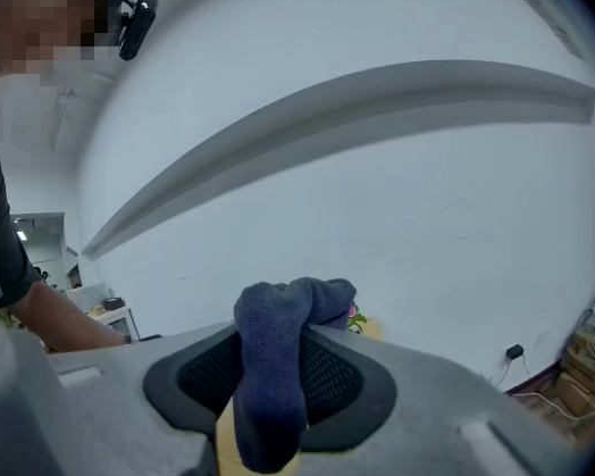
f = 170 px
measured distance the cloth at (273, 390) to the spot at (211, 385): 1.6 in
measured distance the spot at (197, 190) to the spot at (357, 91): 29.6 in
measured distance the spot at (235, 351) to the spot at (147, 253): 48.2 in
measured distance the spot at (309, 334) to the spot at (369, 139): 24.1 in
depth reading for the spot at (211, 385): 2.4 in
